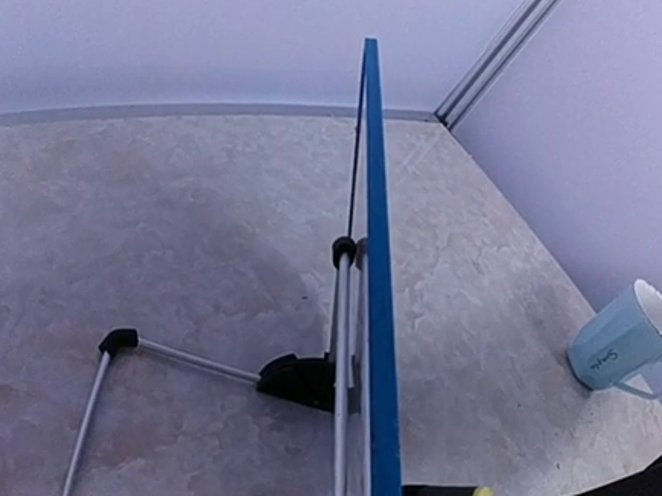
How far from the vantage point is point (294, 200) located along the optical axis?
18.90 inches

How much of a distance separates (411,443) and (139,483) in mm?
194

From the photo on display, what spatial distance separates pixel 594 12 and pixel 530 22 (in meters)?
0.10

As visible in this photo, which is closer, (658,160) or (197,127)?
(197,127)

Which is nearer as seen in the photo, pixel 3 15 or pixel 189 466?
pixel 189 466

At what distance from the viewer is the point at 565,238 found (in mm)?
737

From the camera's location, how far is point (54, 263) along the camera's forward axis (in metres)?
0.32

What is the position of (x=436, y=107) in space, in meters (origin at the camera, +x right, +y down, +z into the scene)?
(0.161, -0.223, 0.816)

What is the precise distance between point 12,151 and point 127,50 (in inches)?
5.53

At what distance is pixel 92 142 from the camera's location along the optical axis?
40.3cm

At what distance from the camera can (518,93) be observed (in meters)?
0.76

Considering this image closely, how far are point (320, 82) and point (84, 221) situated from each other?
0.36 meters

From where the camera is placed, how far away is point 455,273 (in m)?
0.53

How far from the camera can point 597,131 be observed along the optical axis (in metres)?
0.68

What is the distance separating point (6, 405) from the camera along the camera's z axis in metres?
0.24

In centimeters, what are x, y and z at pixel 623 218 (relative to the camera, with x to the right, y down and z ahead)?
(40.1, -4.7, 66.6)

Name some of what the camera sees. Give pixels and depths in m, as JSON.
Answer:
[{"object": "light blue mug", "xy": [626, 340], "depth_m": 0.466}]

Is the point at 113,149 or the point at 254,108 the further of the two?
the point at 254,108
